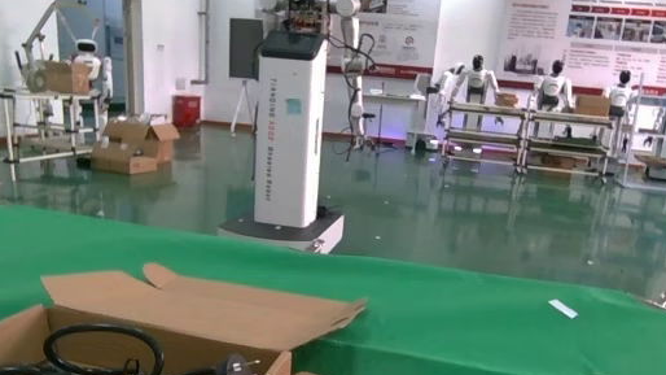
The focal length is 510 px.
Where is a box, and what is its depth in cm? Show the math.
Pixel: (588, 105)
Edges: (576, 103), (610, 107)
Apparent size = sqrt((610 - 576)^2 + (107 - 103)^2) = 34 px
Physical size ≈ 36.6 cm
Depth = focal length * physical size / apparent size = 510 * 36.6 / 34 = 549.0 cm
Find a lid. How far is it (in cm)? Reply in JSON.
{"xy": [252, 317], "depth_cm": 55.3}
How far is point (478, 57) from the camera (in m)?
6.151
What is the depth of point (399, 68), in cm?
649.4
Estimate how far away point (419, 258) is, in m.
3.149
